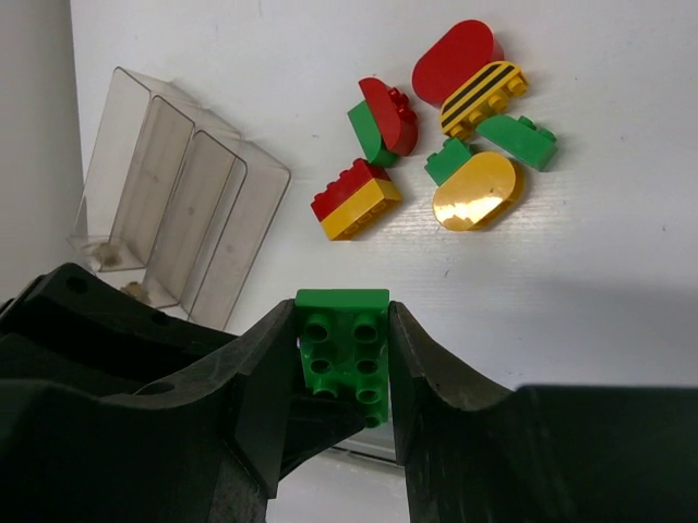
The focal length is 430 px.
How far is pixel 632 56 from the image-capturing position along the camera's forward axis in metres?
0.268

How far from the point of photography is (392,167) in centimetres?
36.1

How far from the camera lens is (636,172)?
0.887 feet

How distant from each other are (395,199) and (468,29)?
0.131 metres

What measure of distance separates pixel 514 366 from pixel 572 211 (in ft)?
0.393

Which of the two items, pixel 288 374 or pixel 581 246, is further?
pixel 581 246

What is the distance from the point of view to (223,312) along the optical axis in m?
0.465

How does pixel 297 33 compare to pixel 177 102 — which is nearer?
pixel 297 33

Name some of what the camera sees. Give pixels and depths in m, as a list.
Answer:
- tray [176,196]: 0.512 m
- green wedge [522,141]: 0.276 m
- green brick [340,365]: 0.150 m
- red-and-green half-round [382,119]: 0.328 m
- yellow black-striped brick [482,98]: 0.288 m
- tabletop [274,65]: 0.422 m

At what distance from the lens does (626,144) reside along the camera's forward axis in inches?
10.71

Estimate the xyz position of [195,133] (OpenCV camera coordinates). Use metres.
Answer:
(-0.152, -0.117, 0.398)

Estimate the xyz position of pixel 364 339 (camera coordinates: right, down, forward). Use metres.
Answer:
(0.002, 0.027, 0.140)

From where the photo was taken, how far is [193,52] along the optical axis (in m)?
0.483

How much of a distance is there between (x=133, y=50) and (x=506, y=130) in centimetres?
50.0

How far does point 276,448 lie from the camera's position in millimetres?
112

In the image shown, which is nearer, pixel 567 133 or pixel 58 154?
pixel 567 133

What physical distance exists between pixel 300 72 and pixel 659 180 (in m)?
0.309

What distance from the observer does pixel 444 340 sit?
34.6cm
